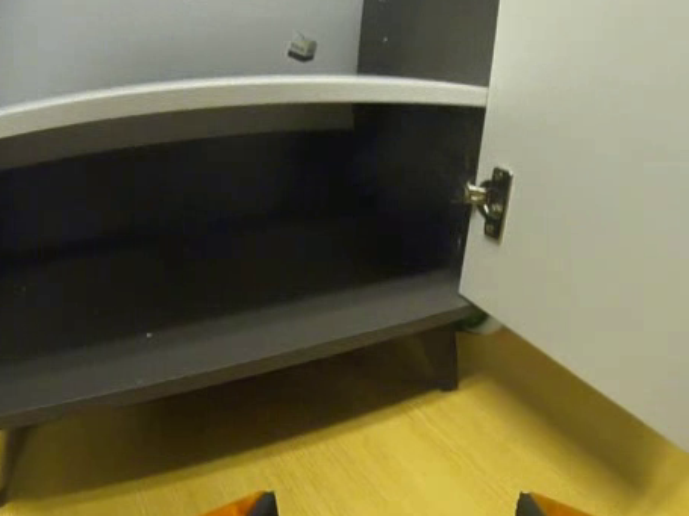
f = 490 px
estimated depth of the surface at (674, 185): 8.1 inches
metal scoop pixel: not in this picture
